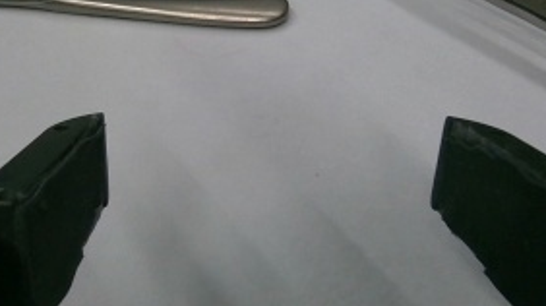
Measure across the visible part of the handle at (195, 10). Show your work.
Physical span ≈ 11.8 cm
Edges: (33, 6), (287, 13)
Span in the image = √((287 - 33)² + (13 - 6)²) = 254 px
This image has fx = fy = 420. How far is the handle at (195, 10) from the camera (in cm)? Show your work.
Depth = focal length × physical span / span in the image = 420 × 11.8 / 254 = 19.5 cm
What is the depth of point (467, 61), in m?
0.16
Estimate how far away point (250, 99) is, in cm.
15.7
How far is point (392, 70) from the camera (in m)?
0.16
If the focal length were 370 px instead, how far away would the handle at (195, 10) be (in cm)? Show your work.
Depth = focal length × physical span / span in the image = 370 × 11.8 / 254 = 17.2 cm
